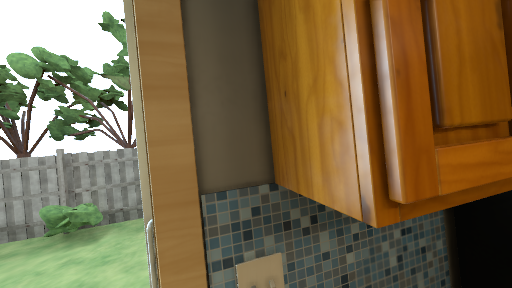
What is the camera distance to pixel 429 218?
0.628m

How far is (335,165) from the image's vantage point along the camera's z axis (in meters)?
0.252

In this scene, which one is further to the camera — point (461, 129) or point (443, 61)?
point (461, 129)

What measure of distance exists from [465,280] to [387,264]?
30.5 centimetres

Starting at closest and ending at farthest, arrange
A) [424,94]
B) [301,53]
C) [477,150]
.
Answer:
[424,94]
[477,150]
[301,53]

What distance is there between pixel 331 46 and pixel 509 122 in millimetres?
277

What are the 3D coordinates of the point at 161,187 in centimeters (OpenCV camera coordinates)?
(-19.9, 9.2, 39.4)

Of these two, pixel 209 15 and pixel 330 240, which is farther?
pixel 330 240

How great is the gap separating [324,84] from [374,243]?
1.802 feet

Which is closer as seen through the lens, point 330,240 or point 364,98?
point 364,98

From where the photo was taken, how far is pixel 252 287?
0.437 metres

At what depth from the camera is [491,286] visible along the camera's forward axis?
56.0 cm

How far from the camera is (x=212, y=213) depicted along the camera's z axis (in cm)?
42.9

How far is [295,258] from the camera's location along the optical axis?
0.484 meters

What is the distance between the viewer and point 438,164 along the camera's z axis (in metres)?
0.200

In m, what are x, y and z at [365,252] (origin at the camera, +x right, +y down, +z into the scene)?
(0.321, 0.318, 0.548)

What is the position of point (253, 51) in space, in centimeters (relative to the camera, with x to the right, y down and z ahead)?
(-0.6, -23.7, 47.8)

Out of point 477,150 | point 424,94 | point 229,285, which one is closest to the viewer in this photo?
point 424,94

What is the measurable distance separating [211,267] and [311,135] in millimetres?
372

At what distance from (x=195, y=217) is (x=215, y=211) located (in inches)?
1.77

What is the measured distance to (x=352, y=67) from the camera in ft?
0.691

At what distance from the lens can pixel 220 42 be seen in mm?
455

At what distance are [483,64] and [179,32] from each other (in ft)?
1.664
